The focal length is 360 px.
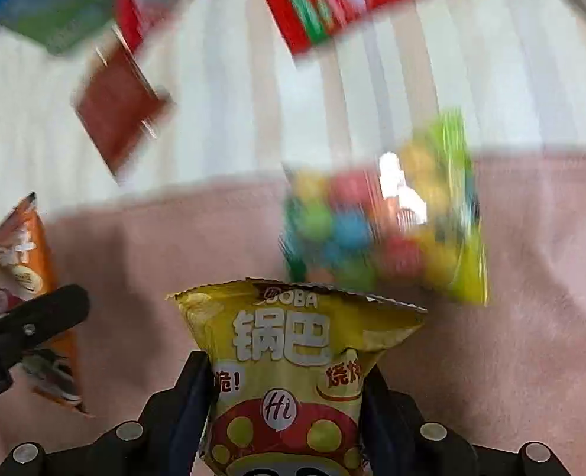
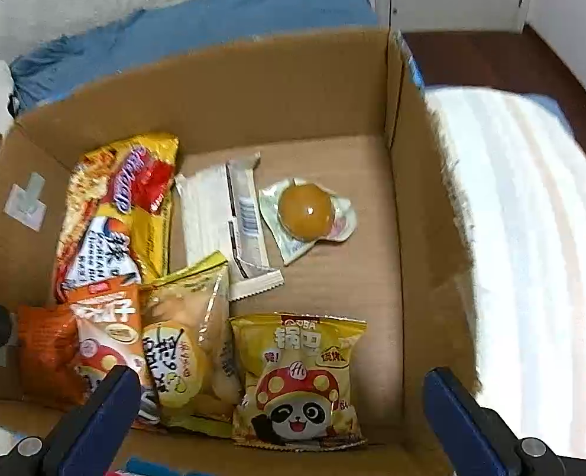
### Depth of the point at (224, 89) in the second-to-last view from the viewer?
Around 19.3 centimeters.

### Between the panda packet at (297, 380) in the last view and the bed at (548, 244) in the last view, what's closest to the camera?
The nearer one is the panda packet.

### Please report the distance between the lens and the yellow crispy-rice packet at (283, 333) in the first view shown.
Its depth is about 9.6 centimeters.

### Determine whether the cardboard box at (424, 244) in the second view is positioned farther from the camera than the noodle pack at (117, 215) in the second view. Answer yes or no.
no

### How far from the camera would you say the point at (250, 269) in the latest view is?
The point at (250, 269) in the latest view sits about 25.2 centimeters away.

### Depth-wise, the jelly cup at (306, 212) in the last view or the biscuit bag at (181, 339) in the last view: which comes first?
The biscuit bag, I think.

